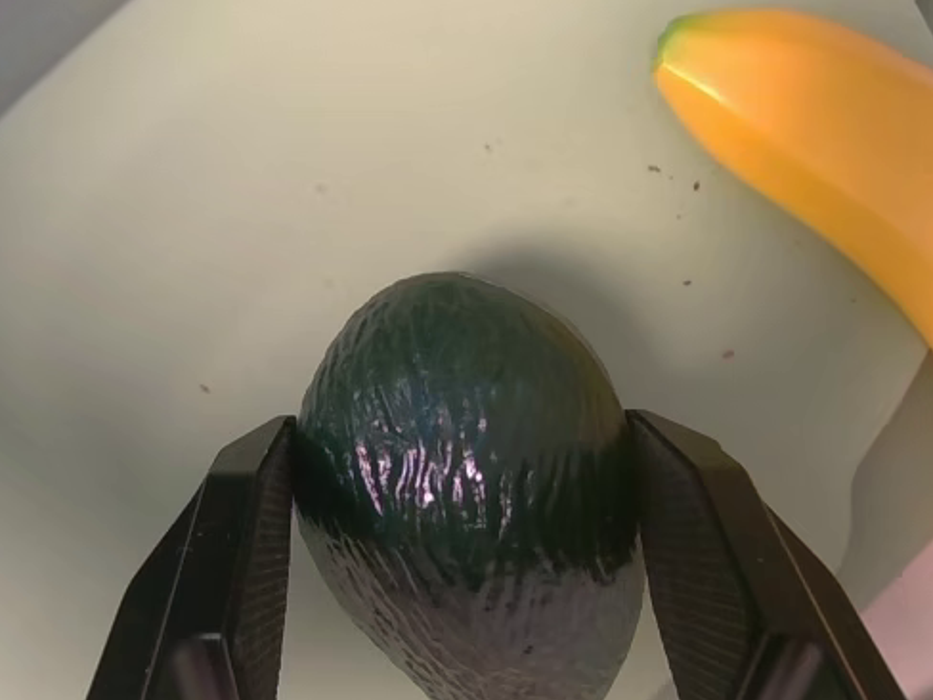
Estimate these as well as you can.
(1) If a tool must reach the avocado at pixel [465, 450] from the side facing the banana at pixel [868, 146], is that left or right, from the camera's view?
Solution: right
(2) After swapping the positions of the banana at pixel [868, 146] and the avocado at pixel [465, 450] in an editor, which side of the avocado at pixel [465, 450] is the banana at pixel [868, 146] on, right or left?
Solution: left
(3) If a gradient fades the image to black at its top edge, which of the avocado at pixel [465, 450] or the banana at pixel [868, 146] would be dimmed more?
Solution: the banana
